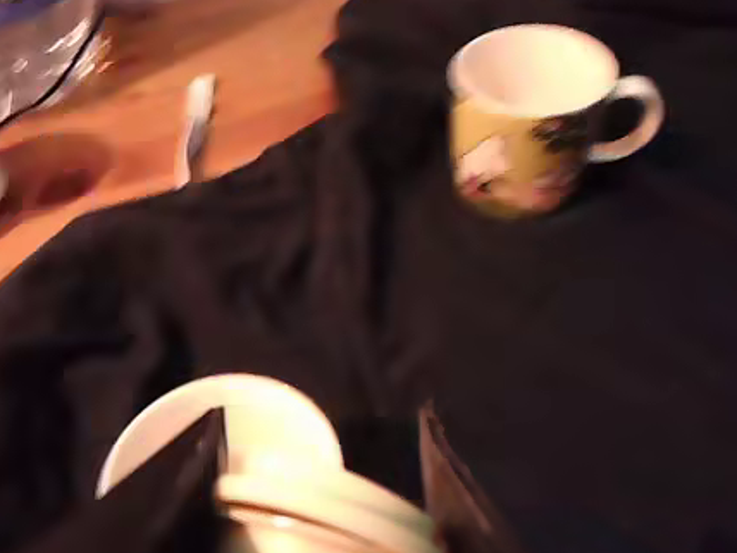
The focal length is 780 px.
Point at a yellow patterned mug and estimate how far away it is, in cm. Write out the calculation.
Pixel: (534, 123)
Endpoints: (483, 34), (579, 173)
Size in the image = √((579 - 483)² + (173 - 34)²) = 169 px
Actual size ≈ 9.2 cm
Depth = focal length · actual size / size in the image = 780 · 9.2 / 169 = 42.5 cm
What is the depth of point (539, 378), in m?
0.37
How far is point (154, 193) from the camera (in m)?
0.48
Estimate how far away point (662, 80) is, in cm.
51.4
